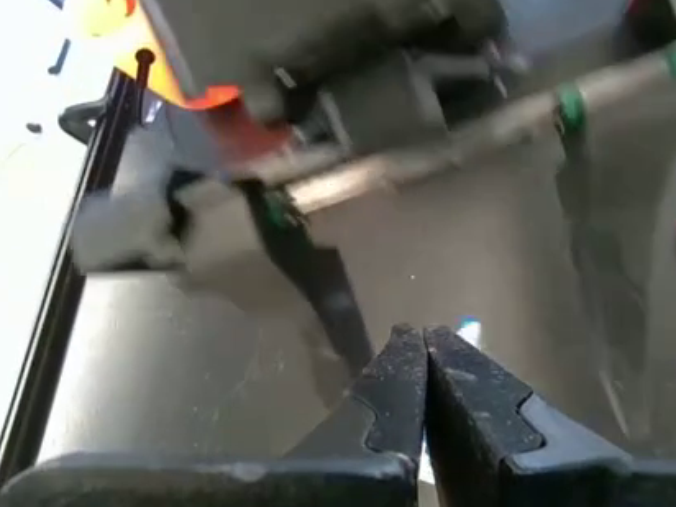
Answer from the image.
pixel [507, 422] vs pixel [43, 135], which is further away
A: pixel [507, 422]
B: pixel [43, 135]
B
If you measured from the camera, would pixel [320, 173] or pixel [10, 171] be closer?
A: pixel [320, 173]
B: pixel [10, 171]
A
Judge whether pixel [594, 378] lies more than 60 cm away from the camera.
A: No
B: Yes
A
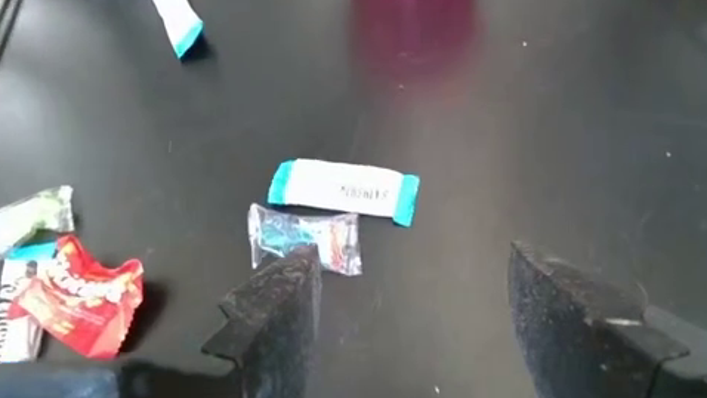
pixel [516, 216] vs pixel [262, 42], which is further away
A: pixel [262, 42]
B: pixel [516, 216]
A
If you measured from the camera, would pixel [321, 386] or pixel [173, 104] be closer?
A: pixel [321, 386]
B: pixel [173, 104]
A
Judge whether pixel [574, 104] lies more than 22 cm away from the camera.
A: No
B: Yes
B
